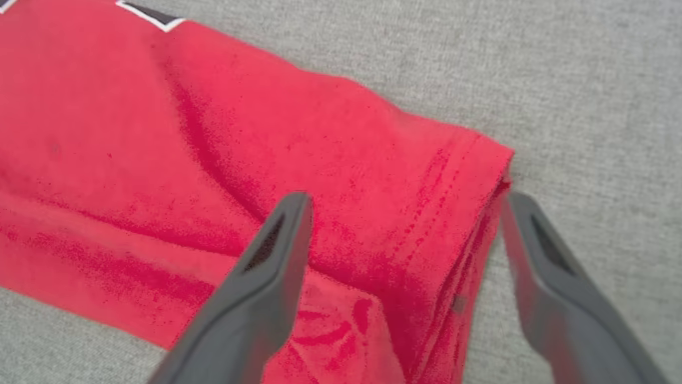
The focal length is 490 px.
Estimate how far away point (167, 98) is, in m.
0.182
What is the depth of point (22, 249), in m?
0.190
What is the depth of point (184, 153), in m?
0.176
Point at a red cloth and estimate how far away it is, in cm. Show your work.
Position in the image: (115, 143)
Endpoints: (54, 305), (171, 18)
Size in the image = √((171 − 54)² + (305 − 18)²) = 310 px
Actual size ≈ 12.3 cm
Depth = focal length × actual size / size in the image = 490 × 12.3 / 310 = 19.4 cm
